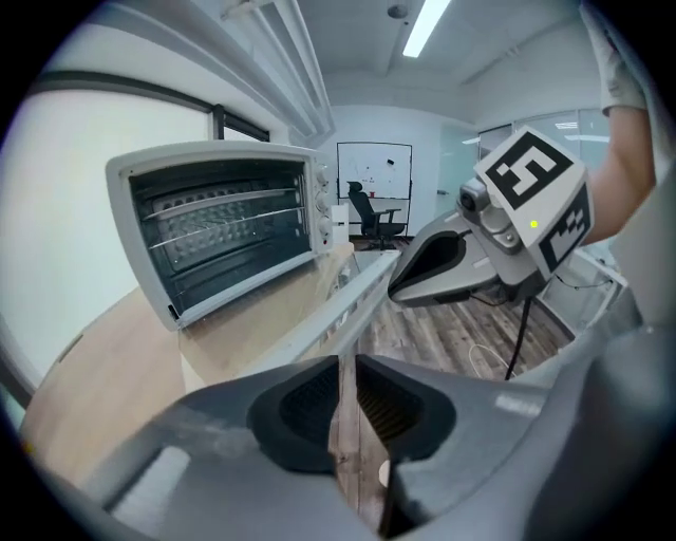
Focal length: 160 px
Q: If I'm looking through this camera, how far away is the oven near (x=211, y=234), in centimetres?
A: about 38.7 cm
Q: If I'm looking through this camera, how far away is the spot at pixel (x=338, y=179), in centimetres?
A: about 227.6 cm
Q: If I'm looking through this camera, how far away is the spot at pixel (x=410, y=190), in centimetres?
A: about 223.9 cm
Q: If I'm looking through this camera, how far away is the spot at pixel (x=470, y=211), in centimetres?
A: about 10.7 cm
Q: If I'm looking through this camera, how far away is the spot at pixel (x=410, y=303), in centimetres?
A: about 14.3 cm
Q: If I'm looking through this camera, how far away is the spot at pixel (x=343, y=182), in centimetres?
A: about 227.0 cm
